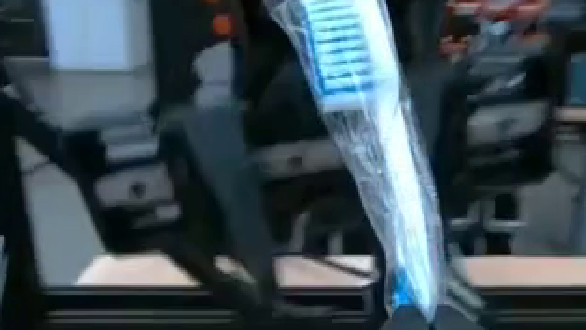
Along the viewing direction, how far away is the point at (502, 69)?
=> 0.221 meters.
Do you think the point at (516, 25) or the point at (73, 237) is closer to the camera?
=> The point at (516, 25).
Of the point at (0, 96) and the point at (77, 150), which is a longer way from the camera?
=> The point at (0, 96).
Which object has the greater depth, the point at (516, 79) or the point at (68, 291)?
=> The point at (68, 291).
